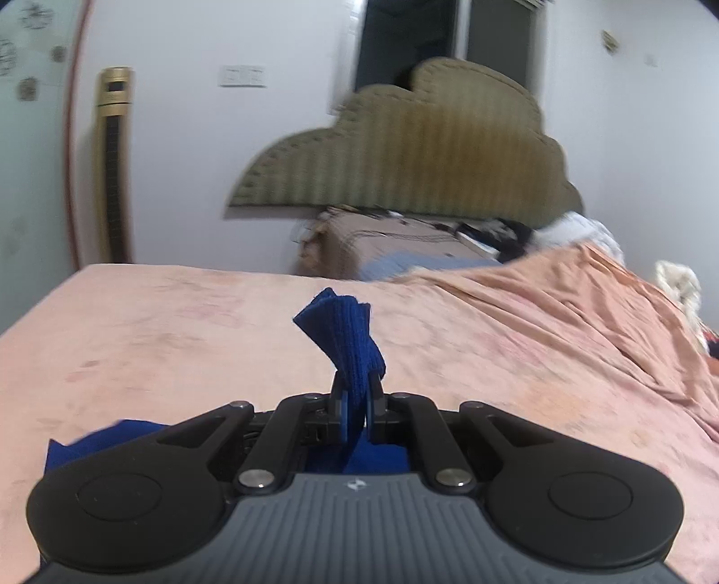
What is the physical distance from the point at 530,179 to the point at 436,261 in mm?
1087

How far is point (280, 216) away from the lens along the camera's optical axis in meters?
1.330

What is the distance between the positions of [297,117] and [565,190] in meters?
1.574

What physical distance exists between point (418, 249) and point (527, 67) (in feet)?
4.464

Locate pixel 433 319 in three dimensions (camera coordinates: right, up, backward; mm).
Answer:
(130, -34, -560)

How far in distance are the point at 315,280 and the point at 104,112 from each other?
3.047 ft

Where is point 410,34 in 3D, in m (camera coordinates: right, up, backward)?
(0.242, 1.196, -1.164)

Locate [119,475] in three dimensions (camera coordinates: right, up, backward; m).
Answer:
(-0.050, -0.037, -0.051)

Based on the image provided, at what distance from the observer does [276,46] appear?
1020mm

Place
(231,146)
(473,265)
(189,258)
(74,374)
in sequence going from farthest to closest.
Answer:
(189,258) > (231,146) > (473,265) > (74,374)

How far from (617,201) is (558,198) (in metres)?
0.505

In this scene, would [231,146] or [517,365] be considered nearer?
[517,365]

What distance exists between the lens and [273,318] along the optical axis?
501mm

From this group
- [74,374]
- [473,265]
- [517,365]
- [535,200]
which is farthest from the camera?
[535,200]

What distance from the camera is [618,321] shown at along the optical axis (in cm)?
54.0

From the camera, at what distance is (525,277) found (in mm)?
710

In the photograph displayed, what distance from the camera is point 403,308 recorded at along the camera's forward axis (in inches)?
23.00

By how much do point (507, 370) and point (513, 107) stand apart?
4.943 feet

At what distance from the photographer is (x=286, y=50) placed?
1.040m

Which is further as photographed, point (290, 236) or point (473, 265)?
point (290, 236)

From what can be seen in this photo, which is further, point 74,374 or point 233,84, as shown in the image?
point 233,84

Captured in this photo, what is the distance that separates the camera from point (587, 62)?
1.352 meters

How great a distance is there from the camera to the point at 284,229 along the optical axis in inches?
53.53
